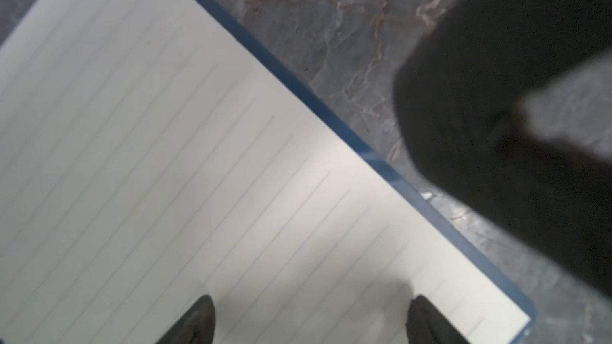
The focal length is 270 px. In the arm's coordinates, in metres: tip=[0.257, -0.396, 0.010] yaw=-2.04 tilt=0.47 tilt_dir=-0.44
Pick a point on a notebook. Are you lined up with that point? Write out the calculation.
Notebook: pixel (144, 173)
Going straight down, the gripper lands at: (312, 297)
Error right in the image ≈ -0.064 m
Error up in the image ≈ 0.043 m
Image right, in the arm's axes = (cos(yaw), sin(yaw)) = (cos(-2.04), sin(-2.04)) = (-0.452, -0.892)
Image up, in the arm's axes = (-sin(yaw), cos(yaw)) = (0.892, -0.452)
Move = error right * image right + error up * image up = -0.064 * (-0.452, -0.892) + 0.043 * (0.892, -0.452) = (0.067, 0.038) m
Target = tip + move = (0.257, -0.396) + (0.067, 0.038) = (0.324, -0.358) m
Distance to move = sqrt(0.067^2 + 0.038^2) = 0.077 m
Lined up (within 0.02 m)? 0.077 >= 0.02, so no
